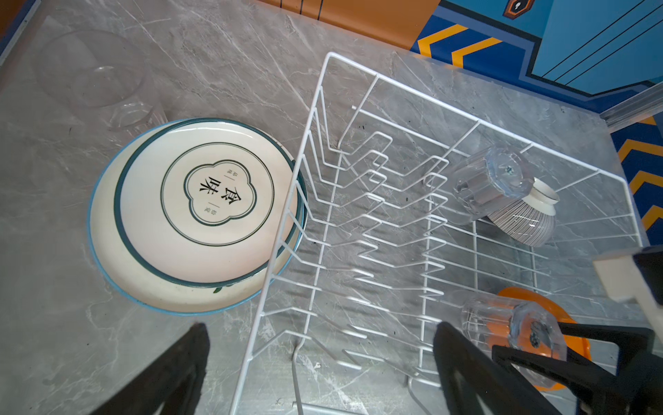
What's the distance to the ribbed bowl seen at (523, 219) from the camera position in mm? No need to be exact. Use a full sentence.
The camera is 318 mm from the ribbed bowl seen at (523, 219).
At what distance from the camera does the surface at (183, 268) appear in mm? No need to be exact. Tell me briefly.
About 223 mm.
Camera-to-surface at (541, 238) range in mm? No need to be exact. Tell me briefly.
About 322 mm from the camera.
Report the point-to-point distance between the surface at (183, 268) and the ribbed bowl seen at (523, 219). Answer in mm. No need to be exact. Tell me briefly.
~424 mm
What's the depth to the surface at (529, 312) in mm? No need to be exact. Tell me briefly.
225 mm from the camera.
